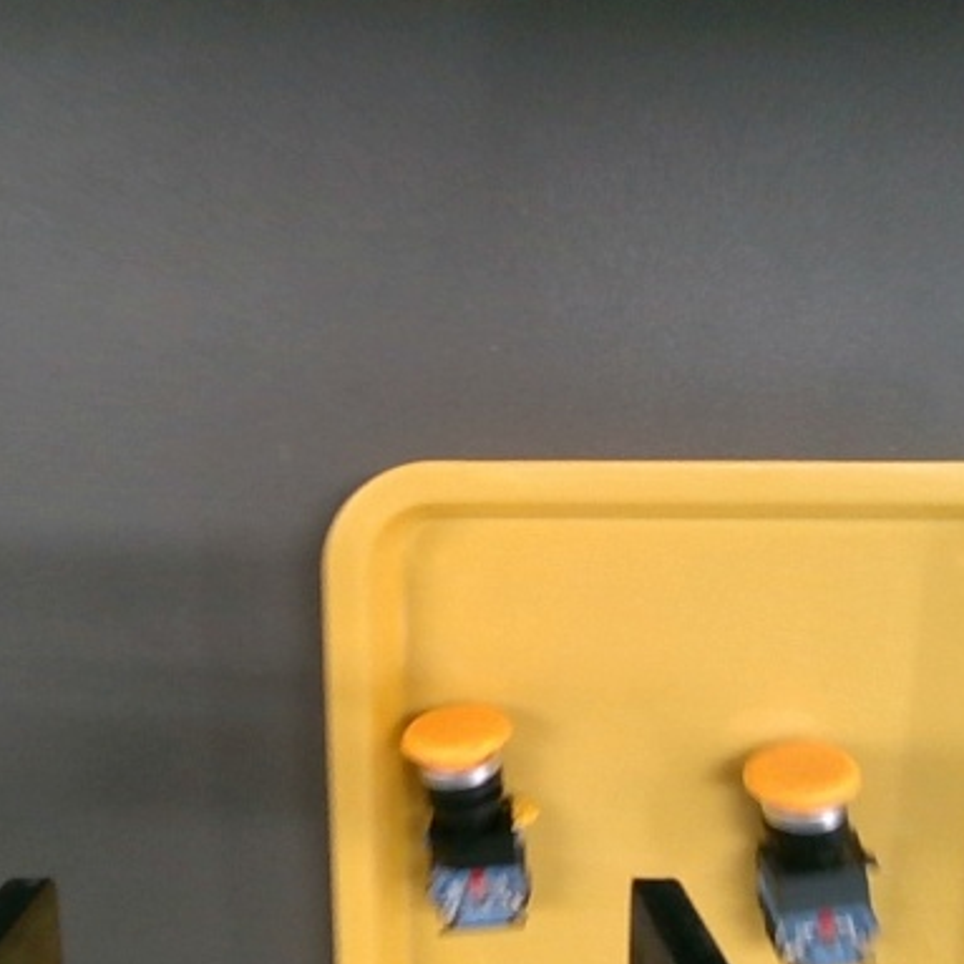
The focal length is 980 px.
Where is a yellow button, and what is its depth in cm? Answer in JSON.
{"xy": [451, 736], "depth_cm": 34.8}
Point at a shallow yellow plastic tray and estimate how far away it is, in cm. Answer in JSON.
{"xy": [665, 617], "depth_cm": 35.8}
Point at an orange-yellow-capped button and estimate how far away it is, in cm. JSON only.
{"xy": [804, 773], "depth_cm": 34.3}
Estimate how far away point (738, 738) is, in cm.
36.7
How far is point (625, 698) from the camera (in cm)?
36.7
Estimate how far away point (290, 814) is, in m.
0.391
